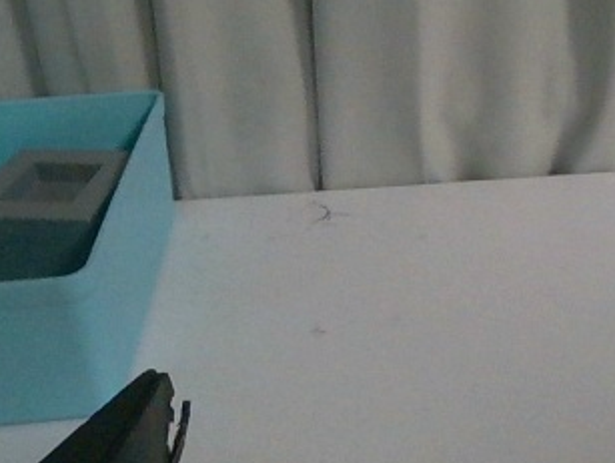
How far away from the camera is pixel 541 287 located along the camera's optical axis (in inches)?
21.07

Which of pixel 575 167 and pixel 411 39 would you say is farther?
pixel 575 167

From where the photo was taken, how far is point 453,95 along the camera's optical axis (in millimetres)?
623

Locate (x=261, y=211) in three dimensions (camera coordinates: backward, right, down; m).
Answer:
(-0.644, -0.035, -0.016)

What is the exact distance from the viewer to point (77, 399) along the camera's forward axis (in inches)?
18.13

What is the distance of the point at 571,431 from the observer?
0.429m

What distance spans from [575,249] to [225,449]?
0.946 ft

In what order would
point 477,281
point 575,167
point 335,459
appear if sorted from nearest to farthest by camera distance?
point 335,459, point 477,281, point 575,167

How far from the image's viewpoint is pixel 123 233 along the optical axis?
1.582 feet

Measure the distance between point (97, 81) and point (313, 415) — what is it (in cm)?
29.9

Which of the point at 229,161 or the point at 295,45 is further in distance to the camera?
the point at 229,161

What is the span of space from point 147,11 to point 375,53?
16.5cm

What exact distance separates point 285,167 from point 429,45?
0.505ft

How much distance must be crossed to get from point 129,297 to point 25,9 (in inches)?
9.37

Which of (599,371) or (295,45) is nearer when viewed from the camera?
(599,371)

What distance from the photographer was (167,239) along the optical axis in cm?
61.3

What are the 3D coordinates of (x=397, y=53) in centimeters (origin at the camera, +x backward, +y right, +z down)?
(-58.4, 6.7, -13.2)

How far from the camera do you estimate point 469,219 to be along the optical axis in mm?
610

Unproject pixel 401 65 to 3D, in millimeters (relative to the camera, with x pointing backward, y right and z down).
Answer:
(-590, 71, -125)

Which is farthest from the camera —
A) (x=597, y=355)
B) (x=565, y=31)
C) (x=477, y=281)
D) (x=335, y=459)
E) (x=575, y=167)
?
(x=575, y=167)

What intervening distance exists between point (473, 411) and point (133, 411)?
38.3 centimetres

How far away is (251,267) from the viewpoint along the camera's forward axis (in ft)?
1.904

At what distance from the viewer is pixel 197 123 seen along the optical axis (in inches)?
24.32
